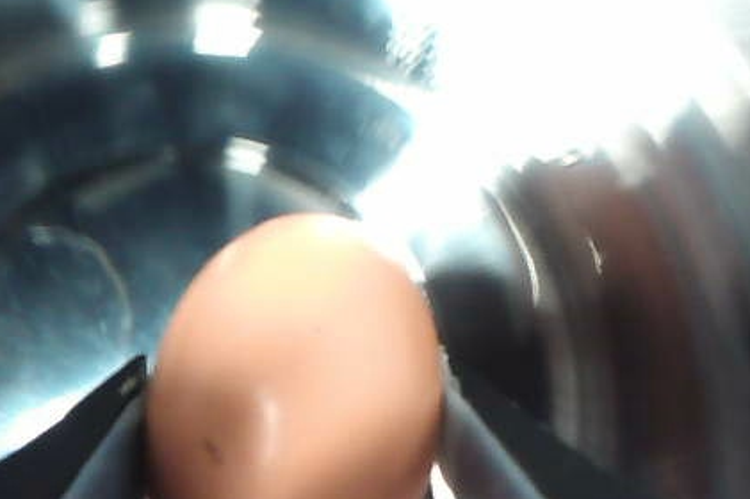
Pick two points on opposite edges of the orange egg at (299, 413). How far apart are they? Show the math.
True size ≈ 4.0 cm
Endpoints: (146, 422), (440, 405)
Size in pixels = √((440 − 146)² + (422 − 405)²) = 294 px
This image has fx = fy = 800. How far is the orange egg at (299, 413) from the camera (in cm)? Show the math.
Depth = focal length × true size / size in pixels = 800 × 4.0 / 294 = 10.9 cm
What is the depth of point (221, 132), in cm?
19.5
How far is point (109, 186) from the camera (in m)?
0.197
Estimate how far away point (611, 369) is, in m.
0.163
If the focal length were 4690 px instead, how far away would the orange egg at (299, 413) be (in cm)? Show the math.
Depth = focal length × true size / size in pixels = 4690 × 4.0 / 294 = 63.8 cm
